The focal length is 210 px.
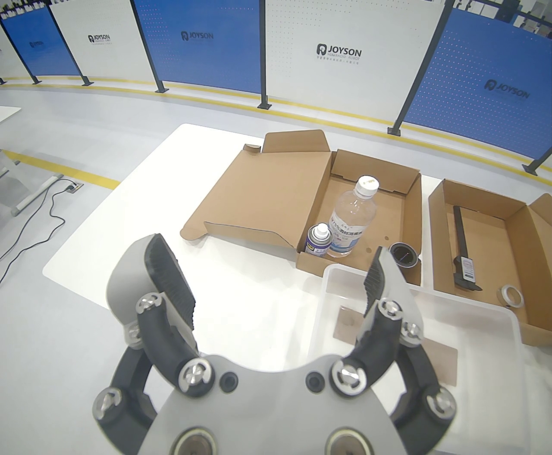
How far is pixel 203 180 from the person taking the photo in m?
0.56

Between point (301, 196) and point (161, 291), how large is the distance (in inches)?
15.48

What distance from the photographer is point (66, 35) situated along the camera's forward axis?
242.2 cm

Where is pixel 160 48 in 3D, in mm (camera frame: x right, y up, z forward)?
(-1311, 2207, 2261)

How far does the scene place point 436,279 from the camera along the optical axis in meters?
0.39

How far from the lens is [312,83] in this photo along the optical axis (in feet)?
6.83

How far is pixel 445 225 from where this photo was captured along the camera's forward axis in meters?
0.41

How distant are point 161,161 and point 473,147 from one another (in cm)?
282.7

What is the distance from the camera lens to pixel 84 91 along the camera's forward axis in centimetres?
273.0

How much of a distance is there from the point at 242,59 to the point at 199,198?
2386mm

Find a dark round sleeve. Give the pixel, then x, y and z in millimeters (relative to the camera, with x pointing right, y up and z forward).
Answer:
(404, 256), at (236, -36, 362)

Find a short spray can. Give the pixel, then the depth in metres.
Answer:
[318, 242], 0.343 metres

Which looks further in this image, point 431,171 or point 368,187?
point 431,171

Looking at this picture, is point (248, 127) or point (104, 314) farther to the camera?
point (248, 127)

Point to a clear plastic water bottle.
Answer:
(354,219)

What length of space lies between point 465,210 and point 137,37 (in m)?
3.52

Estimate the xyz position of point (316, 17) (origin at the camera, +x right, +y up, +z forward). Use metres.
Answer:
(0.382, 1.876, 1.639)

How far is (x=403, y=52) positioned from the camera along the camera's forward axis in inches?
63.95

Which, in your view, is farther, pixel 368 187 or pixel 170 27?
pixel 170 27

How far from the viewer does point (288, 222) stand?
0.41m
